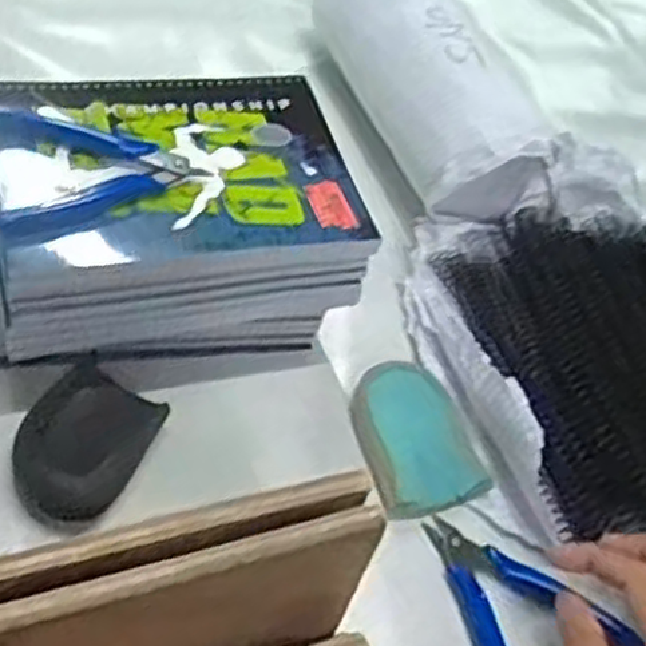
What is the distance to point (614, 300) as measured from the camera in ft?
2.058

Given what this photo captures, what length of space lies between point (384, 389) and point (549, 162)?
0.701 ft

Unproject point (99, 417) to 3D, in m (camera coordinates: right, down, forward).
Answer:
(-0.120, 0.051, 0.511)

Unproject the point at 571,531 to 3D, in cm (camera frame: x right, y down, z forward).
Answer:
(13.5, 11.3, 54.5)

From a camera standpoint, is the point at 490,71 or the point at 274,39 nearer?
the point at 490,71

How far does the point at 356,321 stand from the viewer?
63.7 cm

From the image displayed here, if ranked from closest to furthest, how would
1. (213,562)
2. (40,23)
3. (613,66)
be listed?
(213,562)
(40,23)
(613,66)

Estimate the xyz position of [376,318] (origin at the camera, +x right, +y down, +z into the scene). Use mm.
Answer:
(34, -4, 632)

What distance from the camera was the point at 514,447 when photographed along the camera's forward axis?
0.551m

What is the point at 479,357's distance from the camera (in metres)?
0.575

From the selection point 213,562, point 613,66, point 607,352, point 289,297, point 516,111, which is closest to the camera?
point 213,562

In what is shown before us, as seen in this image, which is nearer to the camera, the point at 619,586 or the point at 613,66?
the point at 619,586

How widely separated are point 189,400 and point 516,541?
195 millimetres

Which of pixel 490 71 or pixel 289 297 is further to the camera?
pixel 490 71

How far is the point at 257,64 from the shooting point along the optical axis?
785 mm

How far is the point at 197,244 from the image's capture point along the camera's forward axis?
1.613 feet

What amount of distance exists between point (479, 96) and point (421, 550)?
31.1 cm

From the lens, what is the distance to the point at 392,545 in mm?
520

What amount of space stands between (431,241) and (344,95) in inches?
6.26

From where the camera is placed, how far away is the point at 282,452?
546mm

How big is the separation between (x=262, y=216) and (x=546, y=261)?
22.5cm

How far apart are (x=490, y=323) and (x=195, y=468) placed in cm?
21.2

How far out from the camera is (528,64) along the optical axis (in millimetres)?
855
